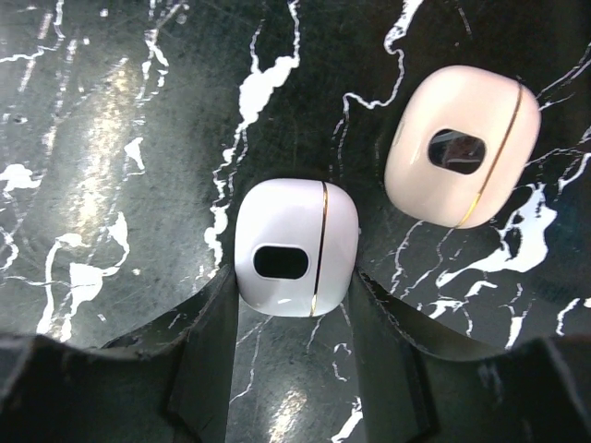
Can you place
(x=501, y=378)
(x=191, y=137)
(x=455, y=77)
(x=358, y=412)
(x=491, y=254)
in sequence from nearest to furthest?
1. (x=501, y=378)
2. (x=455, y=77)
3. (x=191, y=137)
4. (x=491, y=254)
5. (x=358, y=412)

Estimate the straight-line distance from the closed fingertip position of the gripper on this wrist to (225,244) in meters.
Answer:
0.031

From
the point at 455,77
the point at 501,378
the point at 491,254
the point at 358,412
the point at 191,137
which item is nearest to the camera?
the point at 501,378

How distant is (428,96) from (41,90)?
0.438 ft

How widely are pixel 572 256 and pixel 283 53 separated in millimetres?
150

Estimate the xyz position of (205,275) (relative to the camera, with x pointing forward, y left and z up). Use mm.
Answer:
(154, 40, -21)

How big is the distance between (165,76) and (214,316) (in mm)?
86

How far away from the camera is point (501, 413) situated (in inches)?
1.62

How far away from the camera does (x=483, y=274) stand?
6.26 inches

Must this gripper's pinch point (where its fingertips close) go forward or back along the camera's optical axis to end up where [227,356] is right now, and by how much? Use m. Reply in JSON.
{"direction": "back", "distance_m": 0.039}

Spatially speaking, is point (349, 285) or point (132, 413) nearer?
point (132, 413)

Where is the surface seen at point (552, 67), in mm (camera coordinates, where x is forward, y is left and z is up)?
(130, -93, 58)

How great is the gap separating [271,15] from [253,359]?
0.143m

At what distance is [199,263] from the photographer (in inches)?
5.98

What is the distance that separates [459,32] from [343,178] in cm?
6.5

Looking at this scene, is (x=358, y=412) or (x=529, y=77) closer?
(x=529, y=77)

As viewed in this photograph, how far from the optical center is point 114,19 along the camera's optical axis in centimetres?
12.0

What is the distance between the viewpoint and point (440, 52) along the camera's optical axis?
0.127 metres

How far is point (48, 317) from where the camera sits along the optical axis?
0.158 m

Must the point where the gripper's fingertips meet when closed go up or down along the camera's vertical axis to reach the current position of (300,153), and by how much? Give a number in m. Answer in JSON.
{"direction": "up", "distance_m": 0.047}

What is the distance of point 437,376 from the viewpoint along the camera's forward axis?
5.1 cm

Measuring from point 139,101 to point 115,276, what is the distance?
0.073 meters

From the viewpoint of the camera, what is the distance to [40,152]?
13.4 cm

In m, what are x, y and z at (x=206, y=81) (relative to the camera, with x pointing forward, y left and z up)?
(0.128, 0.033, 0.051)

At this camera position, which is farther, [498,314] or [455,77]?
[498,314]

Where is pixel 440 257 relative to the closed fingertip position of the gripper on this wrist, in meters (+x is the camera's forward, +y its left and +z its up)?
(0.006, -0.063, 0.006)

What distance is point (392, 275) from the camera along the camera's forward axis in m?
0.158
